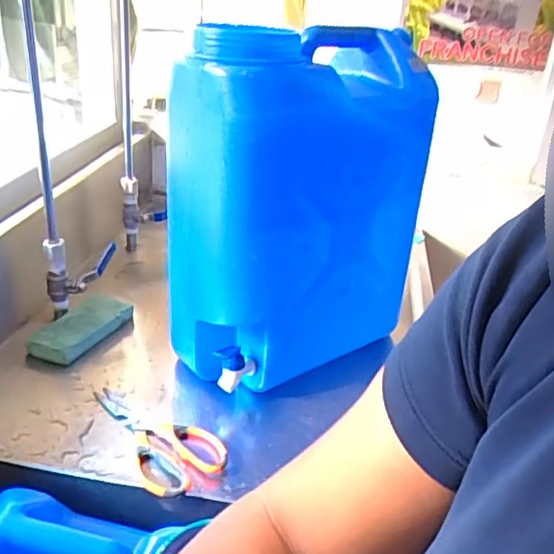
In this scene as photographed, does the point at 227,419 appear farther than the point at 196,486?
Yes

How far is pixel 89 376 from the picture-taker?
2.480 ft

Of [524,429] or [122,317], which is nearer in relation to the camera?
[524,429]

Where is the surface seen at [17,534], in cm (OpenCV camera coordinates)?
(-22.0, 21.8, 49.6)

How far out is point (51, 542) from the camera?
497 mm

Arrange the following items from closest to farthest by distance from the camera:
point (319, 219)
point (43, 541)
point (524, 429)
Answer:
point (524, 429), point (43, 541), point (319, 219)

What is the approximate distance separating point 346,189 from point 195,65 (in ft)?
0.696

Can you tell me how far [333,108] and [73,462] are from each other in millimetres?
468

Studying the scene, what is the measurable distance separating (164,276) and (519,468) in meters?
0.898

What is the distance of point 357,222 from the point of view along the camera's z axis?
69.4cm

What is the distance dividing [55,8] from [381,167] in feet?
5.856

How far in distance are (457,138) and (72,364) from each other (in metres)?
1.557

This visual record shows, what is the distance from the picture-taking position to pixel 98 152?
1156mm

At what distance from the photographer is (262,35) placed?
0.567 meters

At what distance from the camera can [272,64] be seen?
56.3cm

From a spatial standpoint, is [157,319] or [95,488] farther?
[157,319]

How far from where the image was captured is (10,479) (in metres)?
0.608

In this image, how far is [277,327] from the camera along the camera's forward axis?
68.6cm

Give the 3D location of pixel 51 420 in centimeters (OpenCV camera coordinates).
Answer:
(-26.3, 16.7, 68.1)

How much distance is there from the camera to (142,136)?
1.253 m

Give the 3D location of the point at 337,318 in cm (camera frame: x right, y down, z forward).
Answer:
(7.7, 5.3, 74.8)

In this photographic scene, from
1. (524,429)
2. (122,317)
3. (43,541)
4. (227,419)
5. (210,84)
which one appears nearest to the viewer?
(524,429)

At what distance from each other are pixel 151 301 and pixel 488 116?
143.1 centimetres
